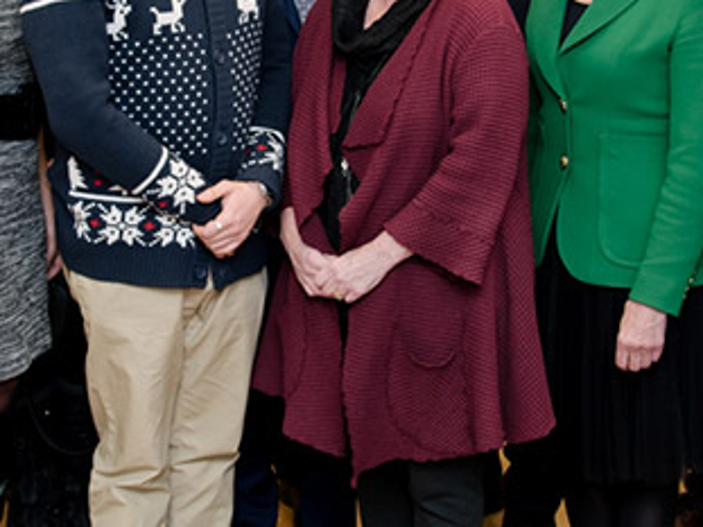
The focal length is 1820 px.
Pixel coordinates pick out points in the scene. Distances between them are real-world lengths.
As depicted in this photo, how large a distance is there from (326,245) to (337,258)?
0.17 feet

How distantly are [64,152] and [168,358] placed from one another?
1.23 ft

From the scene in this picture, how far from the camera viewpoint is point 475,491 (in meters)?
3.03

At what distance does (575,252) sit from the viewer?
2.96 metres

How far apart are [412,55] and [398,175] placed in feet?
0.62

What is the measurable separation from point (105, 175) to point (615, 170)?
0.80 metres

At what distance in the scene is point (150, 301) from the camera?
2887 millimetres

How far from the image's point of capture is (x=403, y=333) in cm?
293

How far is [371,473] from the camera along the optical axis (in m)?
3.11

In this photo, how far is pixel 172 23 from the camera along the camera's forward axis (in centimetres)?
281

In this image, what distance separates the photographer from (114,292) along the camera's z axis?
2.88 metres

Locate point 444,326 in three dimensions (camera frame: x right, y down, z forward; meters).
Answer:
(0.14, 0.10, 2.90)

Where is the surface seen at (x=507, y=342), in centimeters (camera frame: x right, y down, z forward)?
(24, 12, 294)

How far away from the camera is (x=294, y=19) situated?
3270 mm

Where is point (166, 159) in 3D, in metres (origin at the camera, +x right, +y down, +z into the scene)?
(-0.29, -0.16, 2.82)

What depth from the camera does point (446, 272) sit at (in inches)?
114
